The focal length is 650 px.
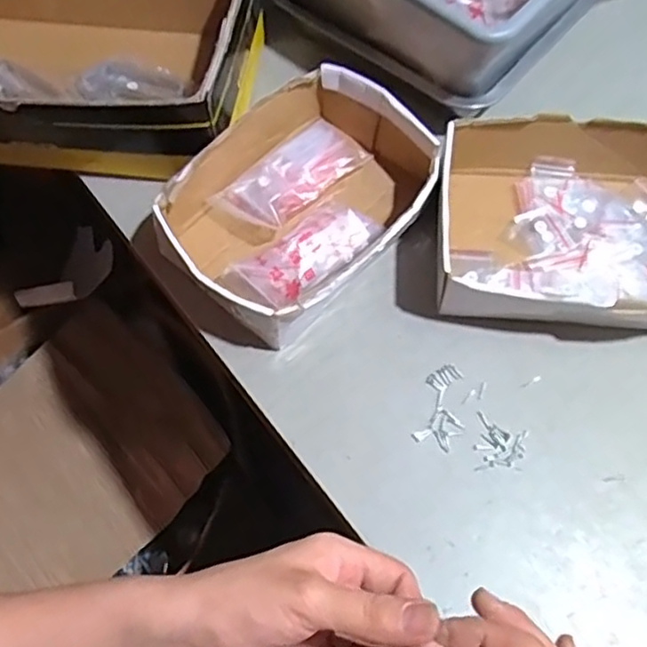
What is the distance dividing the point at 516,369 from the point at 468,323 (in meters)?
0.055

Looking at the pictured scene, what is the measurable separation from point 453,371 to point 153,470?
1.990 ft

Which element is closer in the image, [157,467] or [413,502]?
[413,502]

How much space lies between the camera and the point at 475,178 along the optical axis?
0.615 metres

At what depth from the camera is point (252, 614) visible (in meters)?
0.319

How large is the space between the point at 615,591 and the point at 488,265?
271 mm

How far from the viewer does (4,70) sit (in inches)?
26.31

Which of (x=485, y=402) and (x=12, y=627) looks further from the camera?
(x=485, y=402)

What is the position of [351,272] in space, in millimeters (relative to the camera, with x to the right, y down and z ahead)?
(22, -41, 521)

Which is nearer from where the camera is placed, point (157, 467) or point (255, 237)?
point (255, 237)

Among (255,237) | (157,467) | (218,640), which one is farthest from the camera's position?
(157,467)

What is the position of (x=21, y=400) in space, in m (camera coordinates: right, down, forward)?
(-0.472, 0.120, 1.018)

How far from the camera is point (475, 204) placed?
601mm

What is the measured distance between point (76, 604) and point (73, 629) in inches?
0.47

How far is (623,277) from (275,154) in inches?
12.90

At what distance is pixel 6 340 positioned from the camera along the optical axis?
41.13 inches

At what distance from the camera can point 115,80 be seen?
675 millimetres

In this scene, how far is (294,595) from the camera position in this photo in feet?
1.047

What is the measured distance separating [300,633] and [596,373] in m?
0.335

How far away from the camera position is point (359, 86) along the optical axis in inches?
23.84

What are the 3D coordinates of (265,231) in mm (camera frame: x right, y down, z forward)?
(-53, -84, 597)

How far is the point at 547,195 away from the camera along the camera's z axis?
602 millimetres

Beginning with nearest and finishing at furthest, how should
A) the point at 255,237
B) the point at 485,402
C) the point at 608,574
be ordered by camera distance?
the point at 608,574
the point at 485,402
the point at 255,237
